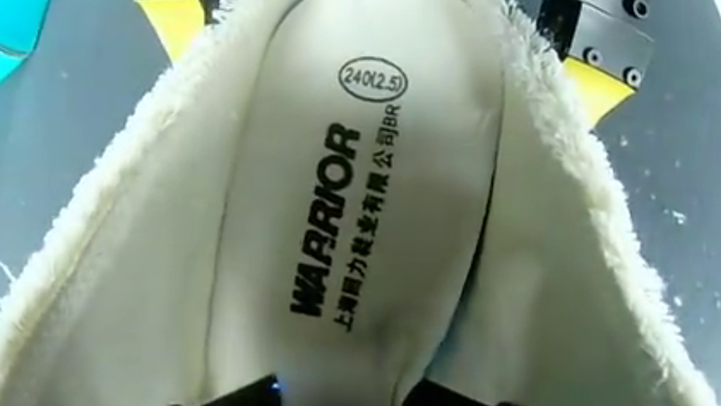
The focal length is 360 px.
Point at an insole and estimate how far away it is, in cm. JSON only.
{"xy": [365, 163], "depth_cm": 8.9}
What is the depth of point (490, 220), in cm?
8.7
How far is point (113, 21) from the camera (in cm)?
12.4
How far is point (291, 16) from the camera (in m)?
0.082
